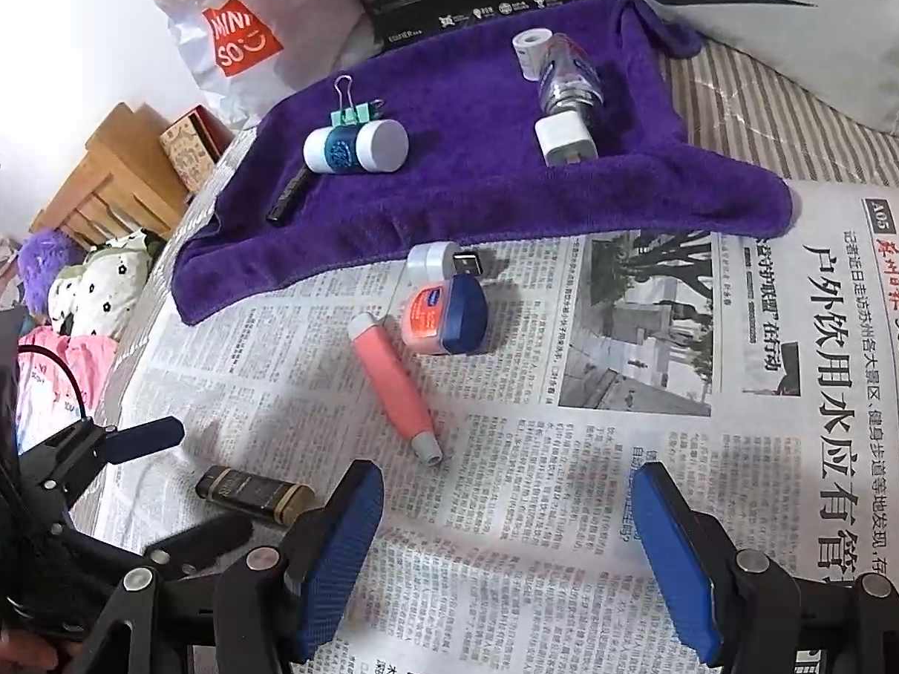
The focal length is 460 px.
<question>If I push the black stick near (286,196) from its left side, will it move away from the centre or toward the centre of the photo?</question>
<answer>Toward the centre</answer>
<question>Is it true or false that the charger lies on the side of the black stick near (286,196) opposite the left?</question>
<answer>True</answer>
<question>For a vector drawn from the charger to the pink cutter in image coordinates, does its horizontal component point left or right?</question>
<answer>Left</answer>
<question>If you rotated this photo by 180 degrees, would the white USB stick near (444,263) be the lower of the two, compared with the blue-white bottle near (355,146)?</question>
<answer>No</answer>
